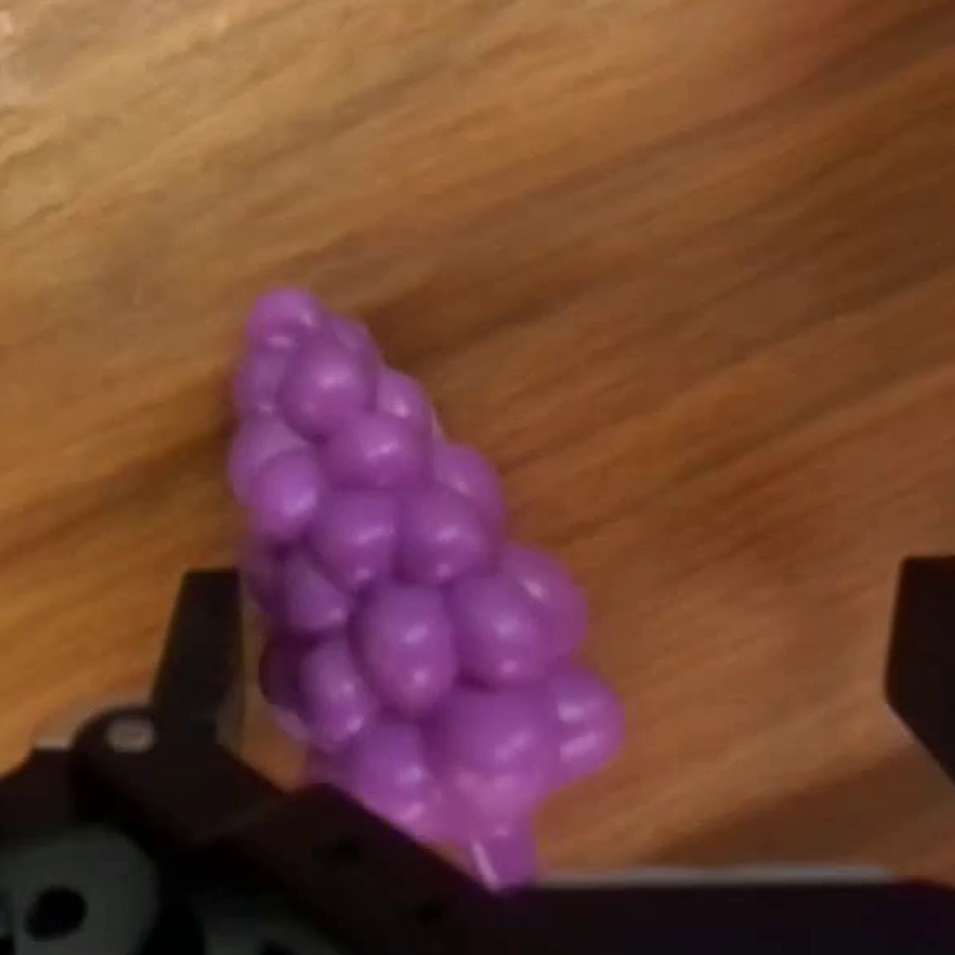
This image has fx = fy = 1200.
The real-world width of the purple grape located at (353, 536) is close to 1 cm.
